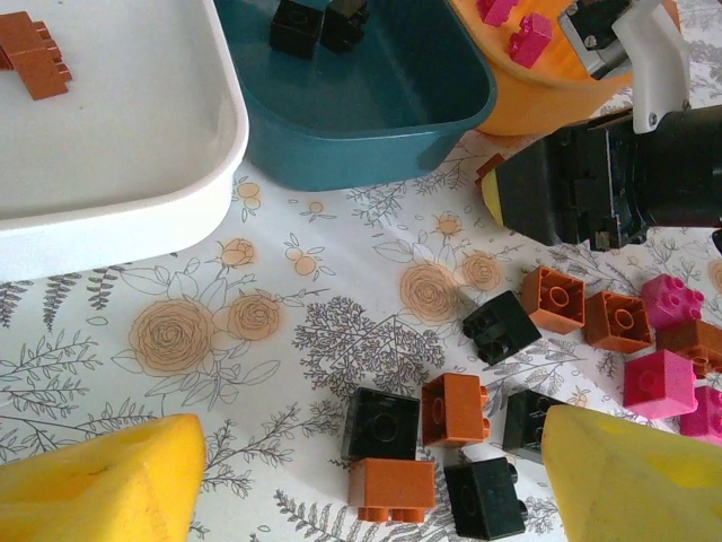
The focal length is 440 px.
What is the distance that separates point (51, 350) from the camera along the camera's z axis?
8.04 inches

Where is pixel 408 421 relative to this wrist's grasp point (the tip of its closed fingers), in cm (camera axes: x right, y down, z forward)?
(1.9, 3.7, 11.5)

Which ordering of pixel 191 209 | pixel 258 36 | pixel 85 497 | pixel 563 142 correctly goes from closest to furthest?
pixel 85 497, pixel 191 209, pixel 563 142, pixel 258 36

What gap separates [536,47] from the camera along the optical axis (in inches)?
15.15

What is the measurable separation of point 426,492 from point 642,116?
0.640 ft

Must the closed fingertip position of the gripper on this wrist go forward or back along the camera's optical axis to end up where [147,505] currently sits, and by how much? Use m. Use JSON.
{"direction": "back", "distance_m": 0.021}

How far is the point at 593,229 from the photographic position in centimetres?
22.7

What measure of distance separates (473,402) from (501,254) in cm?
12.2

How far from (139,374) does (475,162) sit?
0.869ft

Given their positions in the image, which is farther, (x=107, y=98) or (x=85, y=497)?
(x=107, y=98)

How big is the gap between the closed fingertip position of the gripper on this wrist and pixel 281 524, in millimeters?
136

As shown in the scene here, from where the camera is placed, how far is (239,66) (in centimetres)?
31.2

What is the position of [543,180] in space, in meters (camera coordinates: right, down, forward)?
(0.094, -0.048, 0.232)

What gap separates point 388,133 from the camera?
23.0 centimetres

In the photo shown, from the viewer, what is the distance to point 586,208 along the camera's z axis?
213 mm

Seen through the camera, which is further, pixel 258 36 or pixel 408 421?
pixel 258 36

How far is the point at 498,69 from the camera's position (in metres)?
0.287

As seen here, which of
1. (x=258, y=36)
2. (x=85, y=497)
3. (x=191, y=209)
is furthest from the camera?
(x=258, y=36)

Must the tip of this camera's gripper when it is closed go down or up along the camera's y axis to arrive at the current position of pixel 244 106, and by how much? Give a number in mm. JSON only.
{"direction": "up", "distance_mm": 113}

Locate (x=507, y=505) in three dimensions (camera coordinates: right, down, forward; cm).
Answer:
(6.3, 10.4, 19.4)

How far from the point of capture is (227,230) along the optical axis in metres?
0.256

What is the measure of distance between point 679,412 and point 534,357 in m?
0.085

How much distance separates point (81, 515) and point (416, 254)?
0.783 feet

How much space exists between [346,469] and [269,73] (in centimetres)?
26.7

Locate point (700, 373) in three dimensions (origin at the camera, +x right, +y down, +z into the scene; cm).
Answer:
(21.5, 6.5, 27.9)

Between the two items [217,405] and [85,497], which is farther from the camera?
[217,405]

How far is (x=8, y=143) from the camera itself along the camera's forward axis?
242mm
